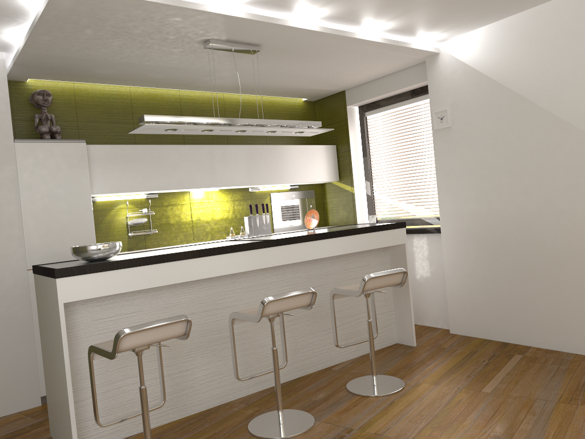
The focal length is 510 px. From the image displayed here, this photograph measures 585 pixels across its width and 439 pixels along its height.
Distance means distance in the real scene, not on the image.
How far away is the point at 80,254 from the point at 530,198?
345 cm

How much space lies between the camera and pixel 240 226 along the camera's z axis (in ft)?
18.5

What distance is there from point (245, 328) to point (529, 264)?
240 cm

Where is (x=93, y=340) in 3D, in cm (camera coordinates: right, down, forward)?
(-122, 75, 312)

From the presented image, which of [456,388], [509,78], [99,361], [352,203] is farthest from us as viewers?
[352,203]

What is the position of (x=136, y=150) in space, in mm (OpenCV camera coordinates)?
(-1424, -635, 4636)

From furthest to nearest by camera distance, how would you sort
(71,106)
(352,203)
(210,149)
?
(352,203) → (210,149) → (71,106)

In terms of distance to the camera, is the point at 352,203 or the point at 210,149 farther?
the point at 352,203

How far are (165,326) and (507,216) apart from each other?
123 inches

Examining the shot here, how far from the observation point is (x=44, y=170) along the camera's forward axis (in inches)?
159

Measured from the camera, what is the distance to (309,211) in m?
4.60

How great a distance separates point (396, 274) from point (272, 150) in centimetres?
248

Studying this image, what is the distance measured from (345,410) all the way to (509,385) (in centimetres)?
115

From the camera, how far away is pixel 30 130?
4.42 meters

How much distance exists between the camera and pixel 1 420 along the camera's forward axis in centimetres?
371

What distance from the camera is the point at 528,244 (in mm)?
4212

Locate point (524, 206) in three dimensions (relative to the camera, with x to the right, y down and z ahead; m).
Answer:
(1.93, -0.11, 4.21)

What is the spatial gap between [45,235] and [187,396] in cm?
174

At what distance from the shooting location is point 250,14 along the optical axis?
348cm

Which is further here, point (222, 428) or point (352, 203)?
point (352, 203)

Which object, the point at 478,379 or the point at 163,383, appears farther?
the point at 478,379

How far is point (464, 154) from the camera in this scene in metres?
4.62

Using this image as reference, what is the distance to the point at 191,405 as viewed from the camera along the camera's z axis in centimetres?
348
